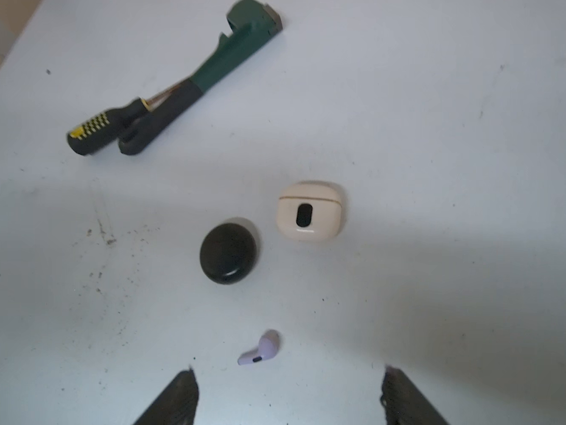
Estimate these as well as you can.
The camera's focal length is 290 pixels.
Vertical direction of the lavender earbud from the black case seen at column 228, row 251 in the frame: down
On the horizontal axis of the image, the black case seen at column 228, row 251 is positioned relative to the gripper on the left.
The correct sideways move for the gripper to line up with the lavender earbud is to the left.
